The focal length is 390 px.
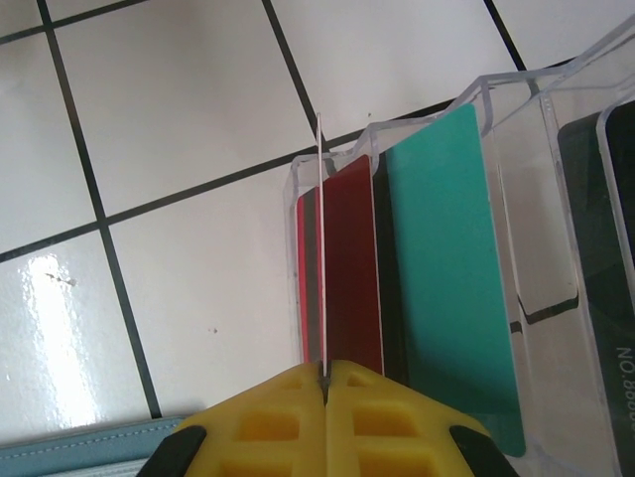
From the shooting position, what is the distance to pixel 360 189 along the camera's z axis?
11.9 centimetres

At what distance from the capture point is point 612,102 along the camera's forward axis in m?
0.09

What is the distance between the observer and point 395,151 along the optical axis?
0.12 m

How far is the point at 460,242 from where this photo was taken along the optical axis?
0.327ft

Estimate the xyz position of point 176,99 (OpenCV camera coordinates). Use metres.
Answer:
(-0.063, -0.064, 0.175)

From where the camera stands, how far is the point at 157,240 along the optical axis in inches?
6.45

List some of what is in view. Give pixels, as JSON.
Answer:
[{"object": "clear tray", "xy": [536, 99]}]

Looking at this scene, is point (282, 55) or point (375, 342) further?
point (282, 55)

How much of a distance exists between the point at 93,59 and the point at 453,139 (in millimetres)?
168

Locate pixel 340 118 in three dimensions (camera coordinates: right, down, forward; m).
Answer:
(0.011, -0.055, 0.174)

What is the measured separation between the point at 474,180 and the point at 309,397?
0.211ft

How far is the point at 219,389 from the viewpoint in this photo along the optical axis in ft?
0.50

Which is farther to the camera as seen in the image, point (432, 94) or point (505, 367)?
point (432, 94)

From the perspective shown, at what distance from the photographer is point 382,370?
0.11 meters

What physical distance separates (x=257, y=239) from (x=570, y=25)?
0.18 metres

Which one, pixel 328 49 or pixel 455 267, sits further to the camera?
pixel 328 49

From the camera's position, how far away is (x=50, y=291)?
16.0 cm
